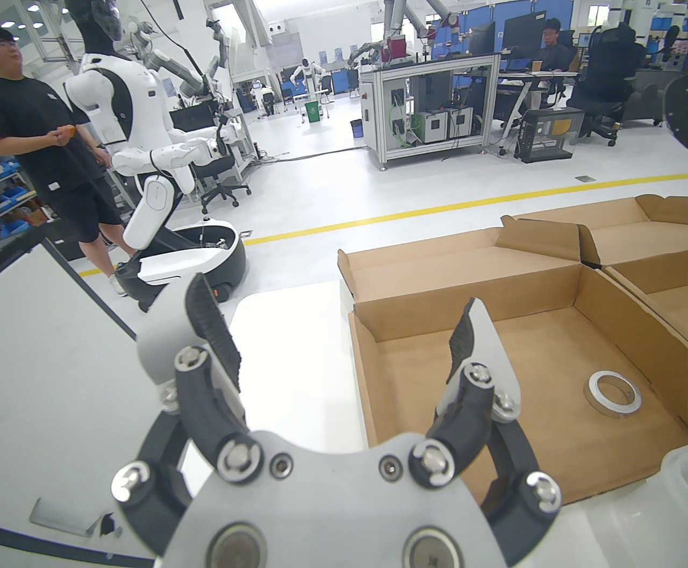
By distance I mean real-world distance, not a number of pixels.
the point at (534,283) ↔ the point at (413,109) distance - 314.7 cm
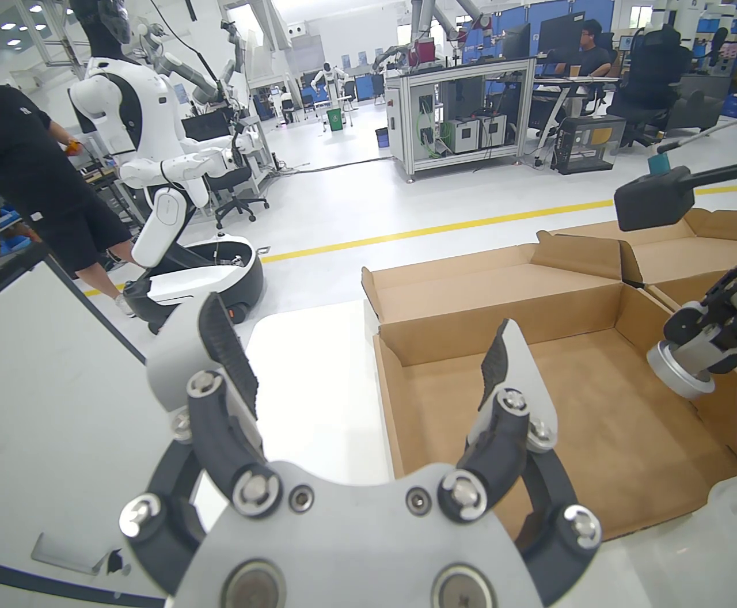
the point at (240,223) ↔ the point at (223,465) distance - 306.5 cm
